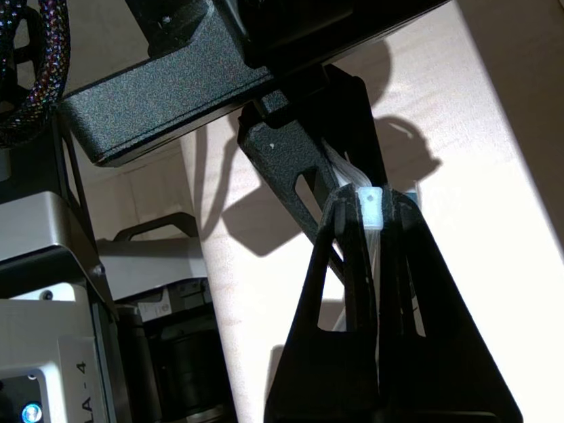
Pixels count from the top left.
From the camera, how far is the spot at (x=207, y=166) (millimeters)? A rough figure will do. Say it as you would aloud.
Two hundred ninety-three millimetres
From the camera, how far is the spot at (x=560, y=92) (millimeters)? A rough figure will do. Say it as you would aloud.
Two hundred fifty-six millimetres
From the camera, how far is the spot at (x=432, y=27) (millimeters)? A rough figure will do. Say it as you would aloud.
Two hundred eighty-eight millimetres
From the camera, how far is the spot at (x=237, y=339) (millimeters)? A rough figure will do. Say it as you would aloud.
Two hundred sixty-three millimetres
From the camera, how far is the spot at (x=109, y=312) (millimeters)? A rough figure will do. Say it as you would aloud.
Four hundred thirty-four millimetres
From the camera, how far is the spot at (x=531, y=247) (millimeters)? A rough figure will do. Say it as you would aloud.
Two hundred thirty-five millimetres
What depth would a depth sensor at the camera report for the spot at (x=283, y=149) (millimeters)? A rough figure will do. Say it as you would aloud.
One hundred thirty-six millimetres
